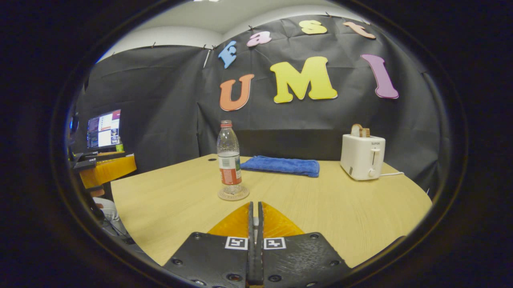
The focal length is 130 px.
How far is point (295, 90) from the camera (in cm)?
63.1
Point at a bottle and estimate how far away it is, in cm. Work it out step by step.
Location: (229, 154)
Opposite edges: (218, 158), (239, 156)
Apparent size = √((239 − 218)² + (158 − 156)²) = 21 px
True size ≈ 5.5 cm
Distance from the camera = focal length × true size ÷ apparent size = 130 × 5.5 ÷ 21 = 34.0 cm
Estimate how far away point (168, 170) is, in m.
0.544
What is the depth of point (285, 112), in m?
0.681
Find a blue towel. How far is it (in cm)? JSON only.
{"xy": [261, 163], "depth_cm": 56.8}
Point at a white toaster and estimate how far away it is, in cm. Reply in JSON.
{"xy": [362, 156], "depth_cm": 31.3}
